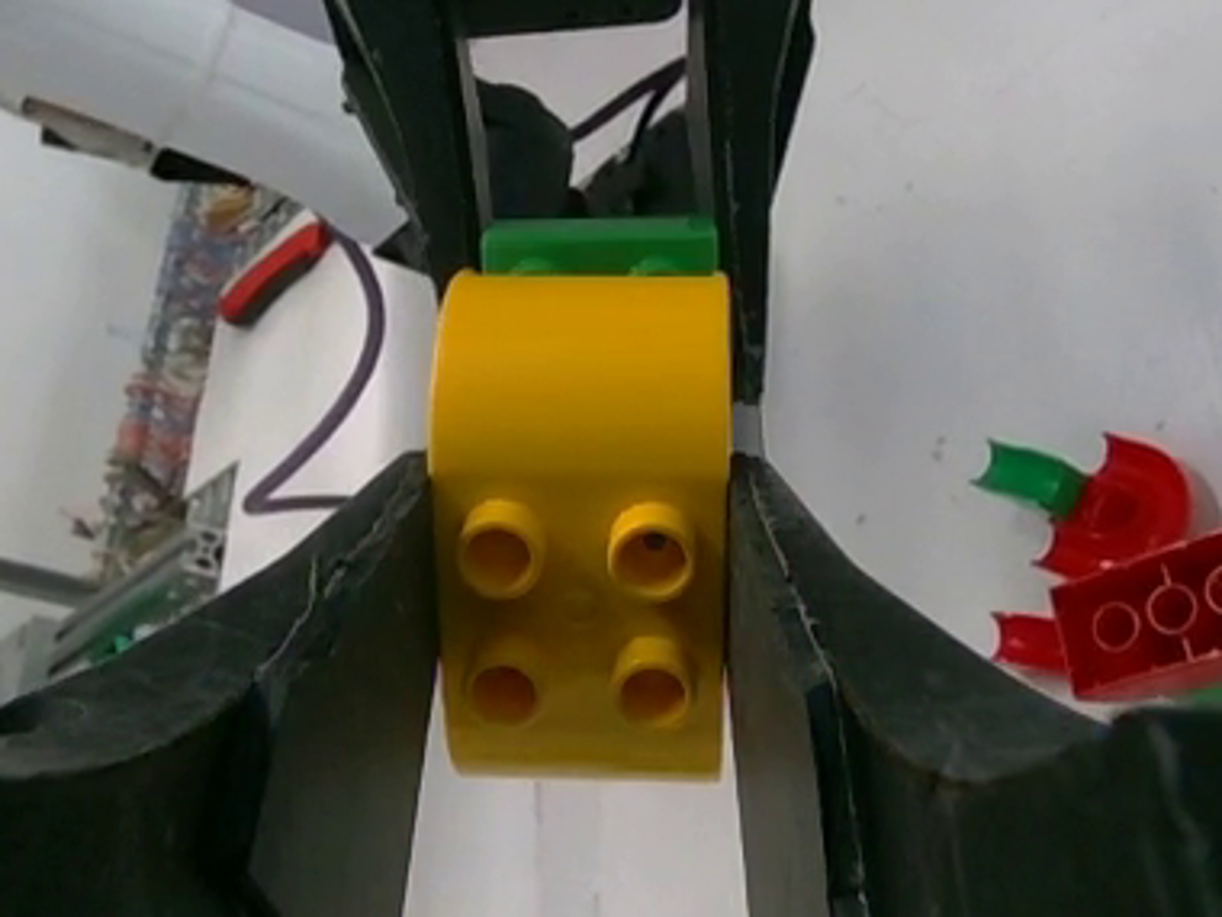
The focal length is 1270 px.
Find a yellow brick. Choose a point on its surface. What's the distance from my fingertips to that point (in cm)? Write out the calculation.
Where the fingertips would meet: at (585, 479), depth: about 14.9 cm
Yellow brick: at (577, 522), depth: about 13.2 cm
Forward = object depth - fingertip depth = 13.2 - 14.9 = -1.7 cm
Right of the fingertips: about 0.0 cm
Down from the fingertips: about 0.2 cm
Straight-line distance = sqrt(forward^2 + right^2 + down^2) = sqrt((-1.7)^2 + 0.0^2 + 0.2^2) = 1.7 cm
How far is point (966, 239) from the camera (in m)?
0.48
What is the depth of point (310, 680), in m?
0.08
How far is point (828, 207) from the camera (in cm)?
54.8
